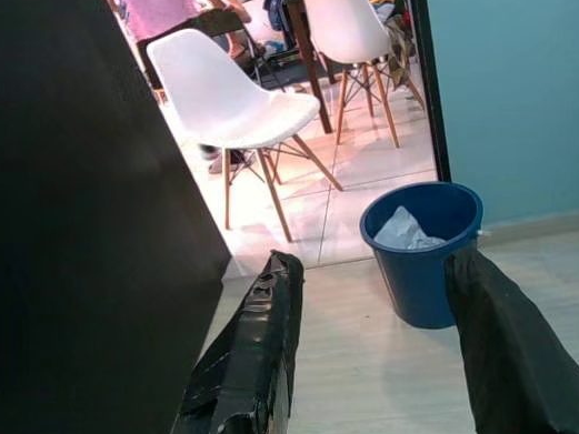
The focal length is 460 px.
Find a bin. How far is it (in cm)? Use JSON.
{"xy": [443, 202], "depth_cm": 114.4}
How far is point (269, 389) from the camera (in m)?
0.066
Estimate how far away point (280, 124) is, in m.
1.454
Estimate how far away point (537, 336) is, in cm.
7.2
